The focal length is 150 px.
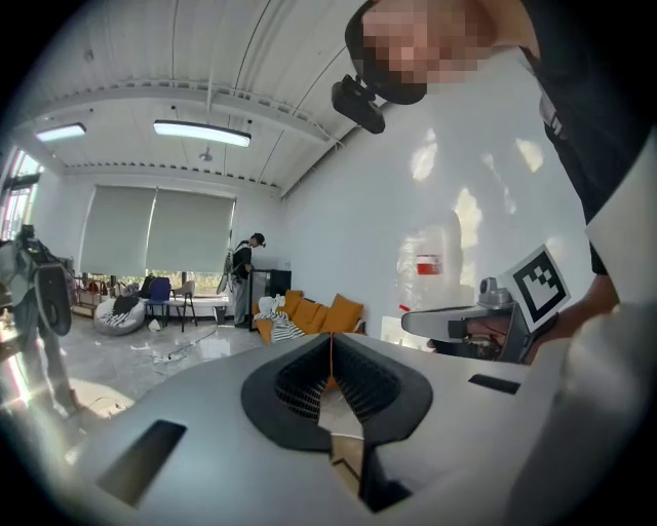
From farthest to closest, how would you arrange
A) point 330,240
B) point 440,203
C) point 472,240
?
point 330,240 → point 440,203 → point 472,240

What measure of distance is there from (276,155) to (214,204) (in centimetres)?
176.0

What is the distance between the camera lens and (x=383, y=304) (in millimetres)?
1224

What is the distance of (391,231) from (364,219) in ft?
1.127

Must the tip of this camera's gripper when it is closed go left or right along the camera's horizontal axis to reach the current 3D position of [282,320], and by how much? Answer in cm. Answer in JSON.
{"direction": "left", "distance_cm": 64.2}

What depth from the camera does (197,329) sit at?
6.667 feet

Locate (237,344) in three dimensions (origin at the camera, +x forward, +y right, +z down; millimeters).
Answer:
(1837, -1287, 1211)

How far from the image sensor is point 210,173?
2477 millimetres

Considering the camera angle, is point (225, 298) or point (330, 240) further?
point (225, 298)

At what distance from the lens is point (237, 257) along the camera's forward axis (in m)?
2.557

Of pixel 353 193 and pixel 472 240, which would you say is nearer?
pixel 472 240

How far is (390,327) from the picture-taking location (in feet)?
2.605

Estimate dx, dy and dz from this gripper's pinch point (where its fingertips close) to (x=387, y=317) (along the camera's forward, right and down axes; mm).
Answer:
(706, 322, 282)

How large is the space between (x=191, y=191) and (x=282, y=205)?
2.059m

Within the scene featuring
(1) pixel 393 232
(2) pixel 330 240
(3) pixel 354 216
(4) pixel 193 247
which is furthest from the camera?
(4) pixel 193 247

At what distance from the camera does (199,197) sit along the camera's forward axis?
102.04 inches

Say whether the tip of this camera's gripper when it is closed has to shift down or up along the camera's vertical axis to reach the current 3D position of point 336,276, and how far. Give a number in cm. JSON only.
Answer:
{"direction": "down", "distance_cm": 15.3}

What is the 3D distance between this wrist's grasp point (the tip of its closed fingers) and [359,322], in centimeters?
138.6

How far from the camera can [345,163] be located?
175.5cm

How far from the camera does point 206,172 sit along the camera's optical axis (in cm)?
241.3

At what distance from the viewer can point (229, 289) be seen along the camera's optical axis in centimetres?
284.0

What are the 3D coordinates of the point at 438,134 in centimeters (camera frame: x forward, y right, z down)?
(83.8, 83.5, -95.1)

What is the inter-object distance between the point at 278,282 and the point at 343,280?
57.87 inches

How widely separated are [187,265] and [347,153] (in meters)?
3.485

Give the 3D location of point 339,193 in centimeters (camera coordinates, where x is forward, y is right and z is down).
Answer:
(181.8, 12.5, -80.1)

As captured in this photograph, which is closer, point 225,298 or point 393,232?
point 393,232

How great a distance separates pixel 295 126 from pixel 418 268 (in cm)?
199.8
